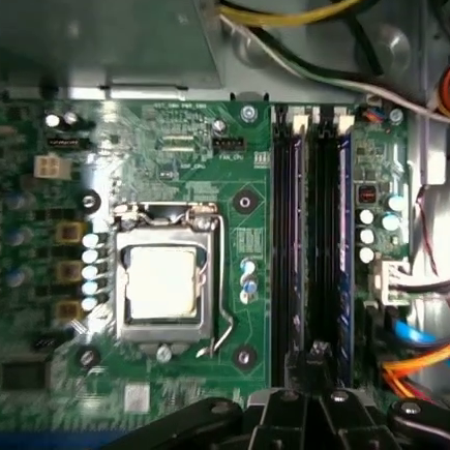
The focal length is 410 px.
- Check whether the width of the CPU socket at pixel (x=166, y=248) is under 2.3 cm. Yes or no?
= no
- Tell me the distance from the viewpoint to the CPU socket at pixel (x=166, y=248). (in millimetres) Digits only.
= 193
